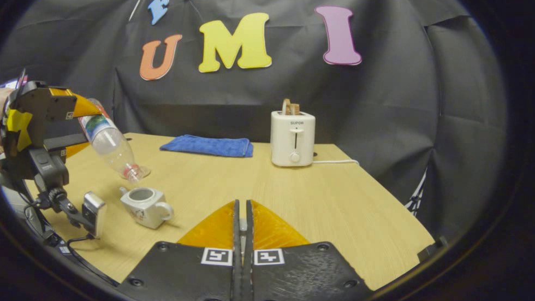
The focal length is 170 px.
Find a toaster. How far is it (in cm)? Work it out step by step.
Position in the image: (292, 138)
Edges: (270, 138), (314, 139)
Apparent size = √((314 − 270)² + (139 − 138)²) = 44 px
Real size ≈ 12.6 cm
Distance from the camera = focal length × real size / apparent size = 170 × 12.6 / 44 = 48.7 cm
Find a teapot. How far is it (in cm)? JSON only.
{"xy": [146, 206], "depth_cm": 18.6}
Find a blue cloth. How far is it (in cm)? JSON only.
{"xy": [207, 146], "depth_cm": 64.3}
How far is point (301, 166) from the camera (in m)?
0.483
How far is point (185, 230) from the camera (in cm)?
20.9
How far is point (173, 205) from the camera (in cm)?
28.2
